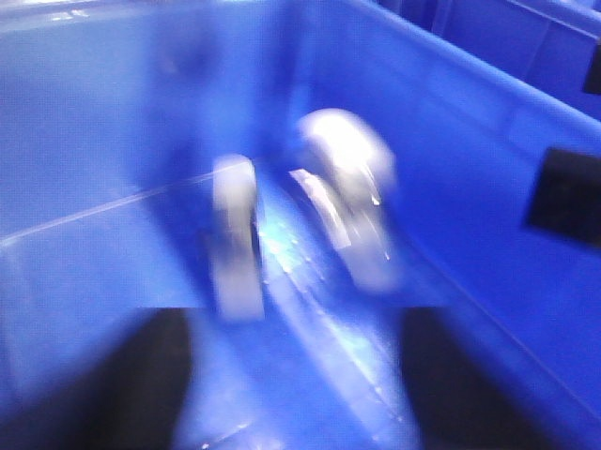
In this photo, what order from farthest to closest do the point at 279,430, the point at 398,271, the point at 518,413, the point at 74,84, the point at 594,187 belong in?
the point at 398,271
the point at 74,84
the point at 279,430
the point at 594,187
the point at 518,413

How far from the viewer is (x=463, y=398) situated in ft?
0.257

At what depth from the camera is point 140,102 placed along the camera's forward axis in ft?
1.136

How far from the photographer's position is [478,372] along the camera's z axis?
82 millimetres

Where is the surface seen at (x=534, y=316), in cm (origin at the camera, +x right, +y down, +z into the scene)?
(15.7, 7.2, 29.8)

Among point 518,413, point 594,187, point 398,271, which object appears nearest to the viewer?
point 518,413

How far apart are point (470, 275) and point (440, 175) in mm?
77

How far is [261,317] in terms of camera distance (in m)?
0.320

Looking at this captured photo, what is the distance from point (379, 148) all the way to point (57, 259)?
0.842 ft

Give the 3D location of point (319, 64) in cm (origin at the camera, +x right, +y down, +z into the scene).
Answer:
(2.6, -12.0, 39.7)

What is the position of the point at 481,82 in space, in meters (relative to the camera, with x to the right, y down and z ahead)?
(0.116, -0.074, 0.282)

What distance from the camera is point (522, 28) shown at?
429mm

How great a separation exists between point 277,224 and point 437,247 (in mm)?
128

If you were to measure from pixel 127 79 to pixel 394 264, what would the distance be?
24.5 centimetres

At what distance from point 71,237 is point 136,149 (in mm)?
83

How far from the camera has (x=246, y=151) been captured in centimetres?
41.9

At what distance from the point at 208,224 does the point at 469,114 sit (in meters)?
0.204

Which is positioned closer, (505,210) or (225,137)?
(505,210)

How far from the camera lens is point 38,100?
306 millimetres

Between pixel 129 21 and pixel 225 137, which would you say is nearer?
pixel 129 21

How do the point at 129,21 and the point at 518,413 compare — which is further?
the point at 129,21

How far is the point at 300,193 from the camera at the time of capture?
1.309 feet

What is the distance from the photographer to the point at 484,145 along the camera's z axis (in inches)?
11.21
